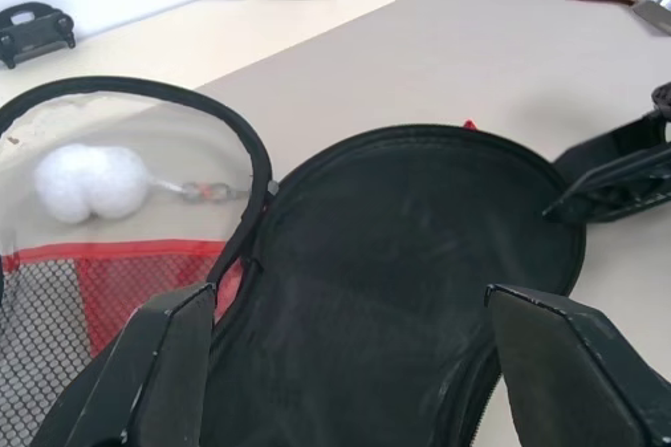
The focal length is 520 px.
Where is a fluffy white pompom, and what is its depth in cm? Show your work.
Position in the image: (81, 181)
Edge pixels: (35, 184), (150, 184)
Size in pixels = 150 − 35 = 115 px
Real size ≈ 6.6 cm
Distance = focal length × real size / size in pixels = 520 × 6.6 / 115 = 29.8 cm
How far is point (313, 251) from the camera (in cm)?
28.0
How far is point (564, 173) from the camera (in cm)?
31.3
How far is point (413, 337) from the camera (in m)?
0.243
